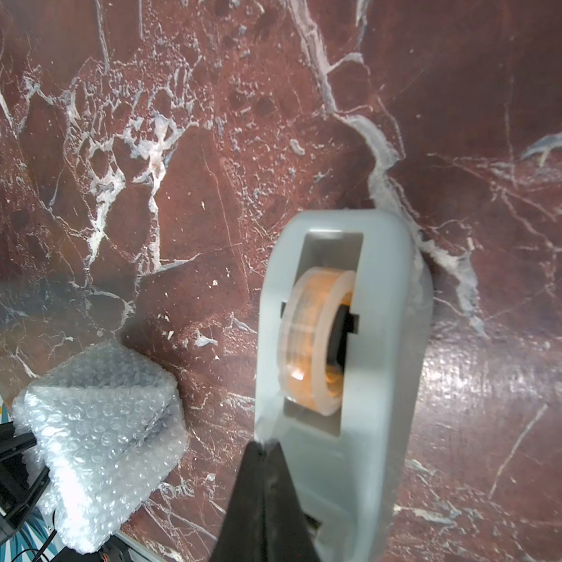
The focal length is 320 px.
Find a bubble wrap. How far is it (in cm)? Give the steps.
Pixel: (101, 412)
Edge pixels: (55, 368), (145, 499)
Span in pixels = √((145 − 55)² + (499 − 368)²) = 159 px
Actual span ≈ 12.5 cm
Distance from the camera = focal length × actual span ÷ span in pixels = 320 × 12.5 ÷ 159 = 25.2 cm
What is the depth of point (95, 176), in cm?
26.7
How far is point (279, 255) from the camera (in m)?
0.119
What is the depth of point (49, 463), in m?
0.225
